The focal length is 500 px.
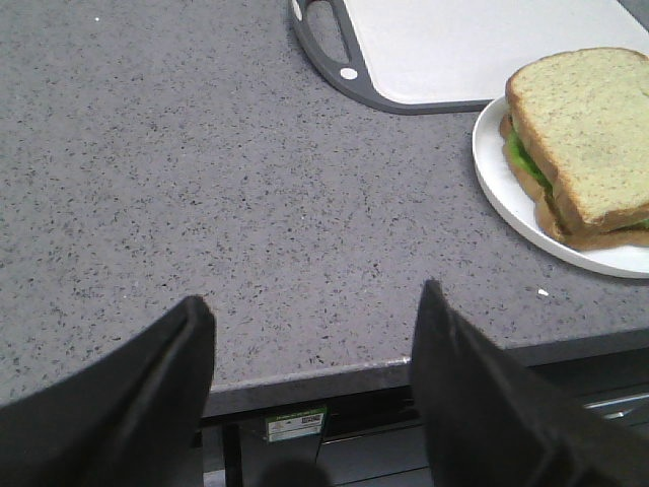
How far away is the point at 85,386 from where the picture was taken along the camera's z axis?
0.247 ft

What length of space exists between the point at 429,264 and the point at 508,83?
14.5cm

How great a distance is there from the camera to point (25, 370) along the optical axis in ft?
0.847

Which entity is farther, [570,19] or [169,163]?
[570,19]

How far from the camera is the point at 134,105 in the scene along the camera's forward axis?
38.9cm

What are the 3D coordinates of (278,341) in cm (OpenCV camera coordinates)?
(-2.6, 6.7, 27.8)

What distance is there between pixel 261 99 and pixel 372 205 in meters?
0.136

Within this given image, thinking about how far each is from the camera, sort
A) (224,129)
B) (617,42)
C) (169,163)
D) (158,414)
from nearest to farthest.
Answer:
(158,414), (169,163), (224,129), (617,42)

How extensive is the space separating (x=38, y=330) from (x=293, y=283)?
141mm

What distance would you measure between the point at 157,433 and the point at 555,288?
0.285m

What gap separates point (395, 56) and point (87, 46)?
268 mm

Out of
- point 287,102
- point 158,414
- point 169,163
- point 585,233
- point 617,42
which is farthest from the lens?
point 617,42

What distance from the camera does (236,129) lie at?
0.381m

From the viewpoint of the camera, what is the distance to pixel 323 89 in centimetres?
41.8

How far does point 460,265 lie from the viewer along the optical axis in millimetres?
318

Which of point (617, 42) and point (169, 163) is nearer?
point (169, 163)

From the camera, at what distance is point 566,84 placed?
0.344 metres

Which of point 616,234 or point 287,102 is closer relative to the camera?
point 616,234

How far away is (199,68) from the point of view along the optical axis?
16.66 inches

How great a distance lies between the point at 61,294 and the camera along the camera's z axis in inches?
11.26

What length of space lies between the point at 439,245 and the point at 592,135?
4.61 inches

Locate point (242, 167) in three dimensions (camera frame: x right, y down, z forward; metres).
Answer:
(-0.059, -0.038, 0.357)

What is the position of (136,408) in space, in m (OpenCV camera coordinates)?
(-0.029, 0.029, 0.078)
